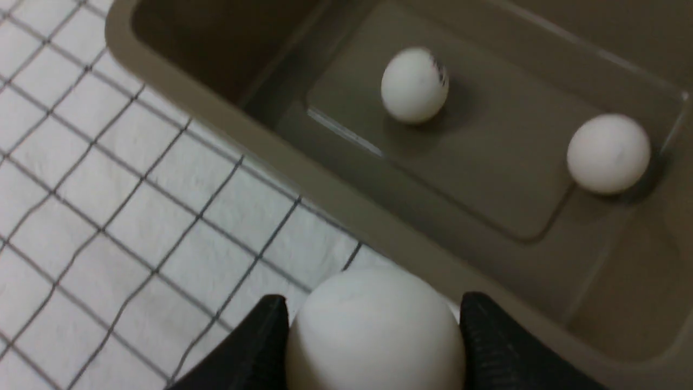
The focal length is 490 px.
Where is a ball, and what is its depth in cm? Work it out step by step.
Position in the image: (414, 84)
Edge pixels: (388, 112), (438, 62)
Span in pixels = sqrt((438 - 388)^2 + (112 - 62)^2) = 71 px
Actual span ≈ 4.1 cm
Depth = focal length * actual span / span in pixels = 490 * 4.1 / 71 = 28.3 cm
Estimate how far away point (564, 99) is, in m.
0.305
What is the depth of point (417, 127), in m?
0.307
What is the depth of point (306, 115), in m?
0.319
